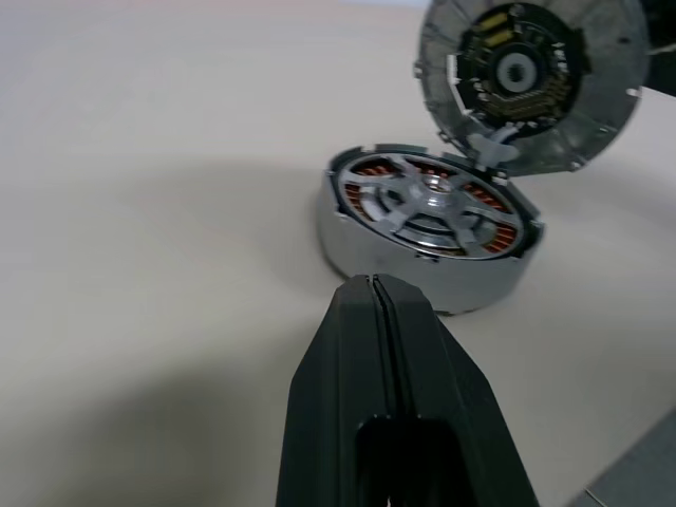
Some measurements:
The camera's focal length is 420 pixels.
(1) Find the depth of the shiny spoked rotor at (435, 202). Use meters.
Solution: 0.165 m
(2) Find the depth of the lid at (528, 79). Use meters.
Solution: 0.148 m
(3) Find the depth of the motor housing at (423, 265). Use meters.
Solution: 0.143 m
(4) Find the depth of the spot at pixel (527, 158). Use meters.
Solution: 0.163 m
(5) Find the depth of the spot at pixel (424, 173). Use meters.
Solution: 0.185 m
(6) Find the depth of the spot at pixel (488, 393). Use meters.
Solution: 0.064 m
